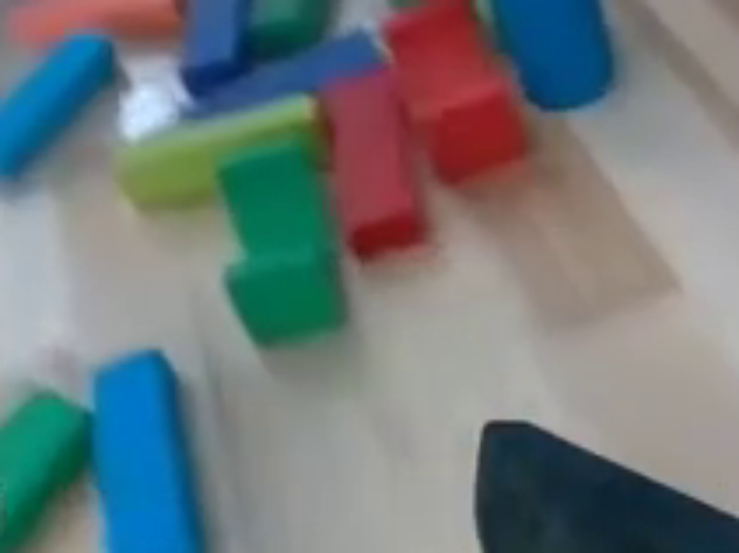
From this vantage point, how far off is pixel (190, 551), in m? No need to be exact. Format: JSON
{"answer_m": 0.29}
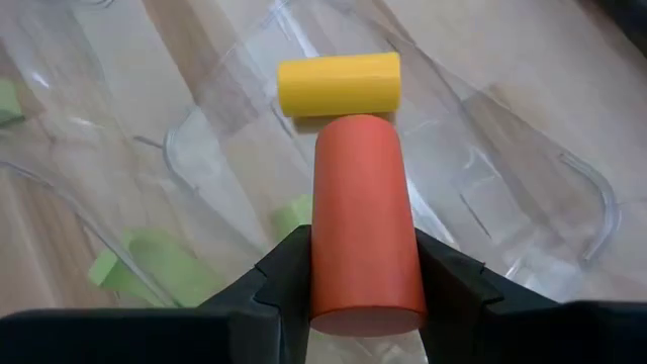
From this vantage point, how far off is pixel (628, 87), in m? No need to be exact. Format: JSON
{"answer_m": 0.18}
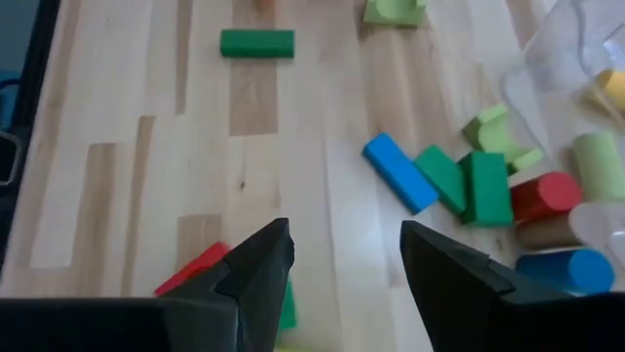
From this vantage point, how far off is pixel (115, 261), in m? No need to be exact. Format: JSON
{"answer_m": 0.26}
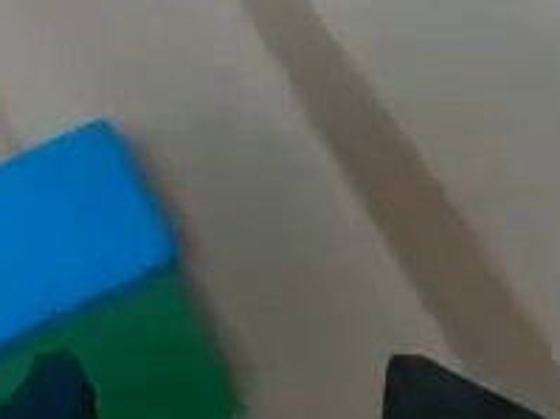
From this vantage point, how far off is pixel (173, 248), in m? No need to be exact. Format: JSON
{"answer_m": 0.13}
